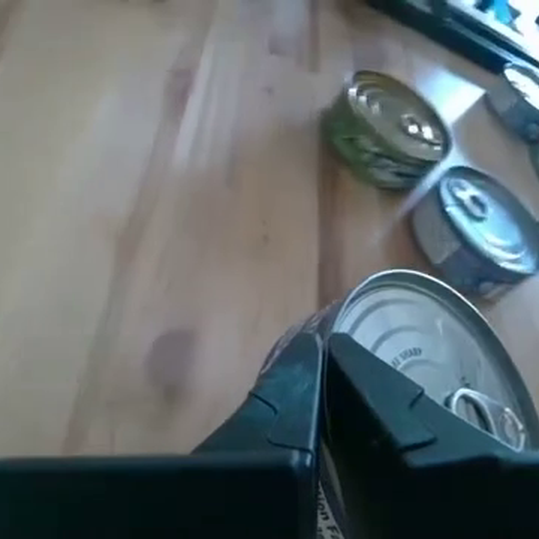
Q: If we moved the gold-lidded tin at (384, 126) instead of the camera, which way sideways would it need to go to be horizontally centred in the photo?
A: left
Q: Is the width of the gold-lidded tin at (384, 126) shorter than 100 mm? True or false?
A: True
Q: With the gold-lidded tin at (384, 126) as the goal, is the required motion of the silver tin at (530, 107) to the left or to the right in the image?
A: left
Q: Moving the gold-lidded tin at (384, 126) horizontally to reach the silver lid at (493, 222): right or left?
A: right
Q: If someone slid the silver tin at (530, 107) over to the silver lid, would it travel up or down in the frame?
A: down
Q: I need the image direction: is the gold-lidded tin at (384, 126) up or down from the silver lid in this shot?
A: up
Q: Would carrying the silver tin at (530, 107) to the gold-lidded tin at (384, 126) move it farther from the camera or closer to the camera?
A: closer
